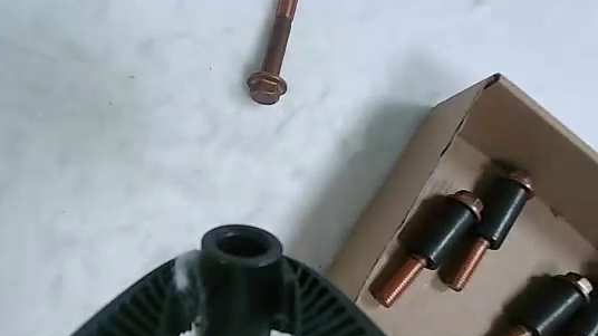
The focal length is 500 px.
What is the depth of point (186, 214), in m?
0.247
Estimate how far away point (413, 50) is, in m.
0.297
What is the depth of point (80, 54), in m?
0.247
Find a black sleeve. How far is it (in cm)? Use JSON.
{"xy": [238, 305], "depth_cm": 11.6}
